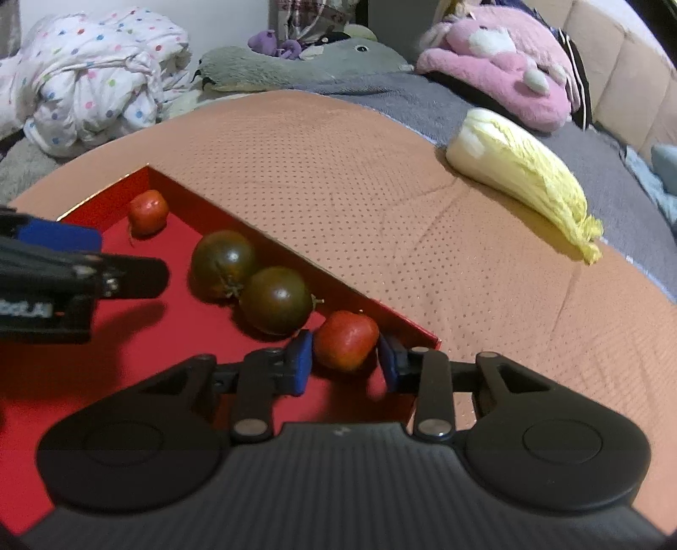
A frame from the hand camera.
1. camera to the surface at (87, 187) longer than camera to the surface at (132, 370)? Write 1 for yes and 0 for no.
1
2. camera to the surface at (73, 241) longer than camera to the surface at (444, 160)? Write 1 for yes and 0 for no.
0
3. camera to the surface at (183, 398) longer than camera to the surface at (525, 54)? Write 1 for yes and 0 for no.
0
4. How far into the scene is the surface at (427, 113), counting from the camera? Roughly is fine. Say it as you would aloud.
forty-four centimetres
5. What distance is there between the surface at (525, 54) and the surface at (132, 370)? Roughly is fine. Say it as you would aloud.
one hundred eleven centimetres
